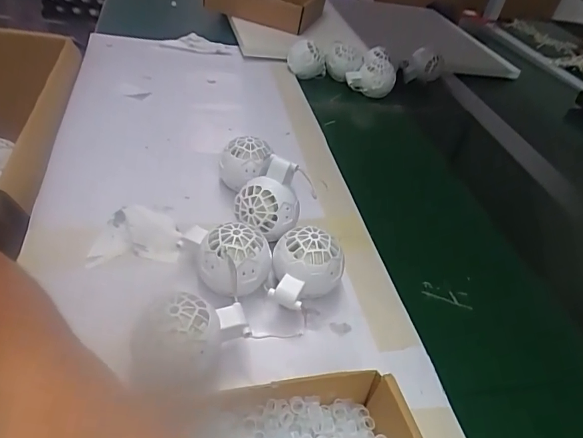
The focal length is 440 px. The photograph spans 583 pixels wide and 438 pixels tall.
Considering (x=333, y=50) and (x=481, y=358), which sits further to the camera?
(x=481, y=358)

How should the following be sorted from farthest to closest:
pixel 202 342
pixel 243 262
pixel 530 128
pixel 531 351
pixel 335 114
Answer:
pixel 531 351 > pixel 530 128 > pixel 335 114 > pixel 243 262 > pixel 202 342

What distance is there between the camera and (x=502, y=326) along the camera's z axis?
3.397 ft

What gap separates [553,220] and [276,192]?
0.744 meters

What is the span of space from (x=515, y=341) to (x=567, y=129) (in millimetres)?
486

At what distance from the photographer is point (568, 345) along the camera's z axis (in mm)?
969

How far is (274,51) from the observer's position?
736mm

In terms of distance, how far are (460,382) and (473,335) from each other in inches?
4.70

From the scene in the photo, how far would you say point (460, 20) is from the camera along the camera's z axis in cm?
122.8

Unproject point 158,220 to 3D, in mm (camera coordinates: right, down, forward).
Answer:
(-129, 2, 428)

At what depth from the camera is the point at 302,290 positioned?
373mm

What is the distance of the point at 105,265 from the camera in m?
0.399

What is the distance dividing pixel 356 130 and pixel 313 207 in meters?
0.270

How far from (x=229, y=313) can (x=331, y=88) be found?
0.532 m

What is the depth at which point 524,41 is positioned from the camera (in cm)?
113.1

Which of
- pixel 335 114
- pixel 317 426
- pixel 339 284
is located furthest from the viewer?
pixel 335 114

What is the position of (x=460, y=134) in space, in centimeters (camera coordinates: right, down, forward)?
(37.8, -18.9, 99.0)

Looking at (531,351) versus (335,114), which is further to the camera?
(531,351)

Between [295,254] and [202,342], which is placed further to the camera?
[295,254]

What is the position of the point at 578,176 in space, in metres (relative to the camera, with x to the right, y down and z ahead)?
(0.571, -0.084, 0.879)

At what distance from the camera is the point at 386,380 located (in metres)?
0.270

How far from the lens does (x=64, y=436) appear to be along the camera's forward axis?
6.20 inches

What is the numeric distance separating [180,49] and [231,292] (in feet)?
1.819
